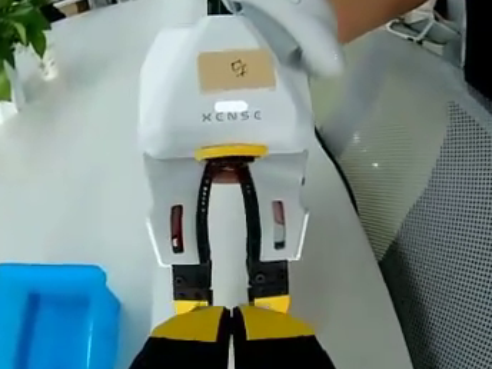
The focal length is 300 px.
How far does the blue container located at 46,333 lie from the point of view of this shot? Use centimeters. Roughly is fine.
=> Its depth is about 21 centimeters.
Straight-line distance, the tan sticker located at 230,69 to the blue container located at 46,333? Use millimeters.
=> The distance is about 272 millimeters.
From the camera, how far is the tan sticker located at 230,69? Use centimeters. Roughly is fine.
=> I'd say 9 centimeters.
